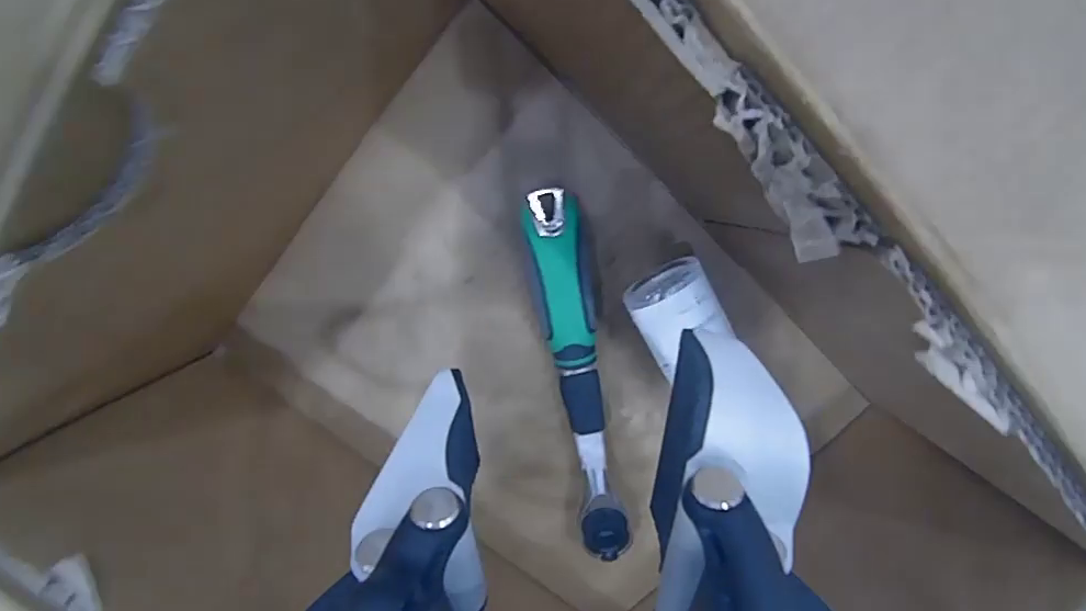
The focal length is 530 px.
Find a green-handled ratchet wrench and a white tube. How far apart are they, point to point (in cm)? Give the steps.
Green-handled ratchet wrench: at (563, 286), depth: about 25.0 cm
White tube: at (668, 298), depth: about 22.4 cm
Offset in the image plane: about 4.6 cm
Depth offset = 25.0 - 22.4 = 2.6 cm
Total distance = sqrt(offset in the image plane^2 + depth offset^2) = sqrt(4.6^2 + 2.6^2) = 5.3 cm
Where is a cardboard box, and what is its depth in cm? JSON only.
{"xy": [893, 45], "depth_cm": 10.1}
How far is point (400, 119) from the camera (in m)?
0.242
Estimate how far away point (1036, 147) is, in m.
0.106
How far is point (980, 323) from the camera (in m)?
0.122
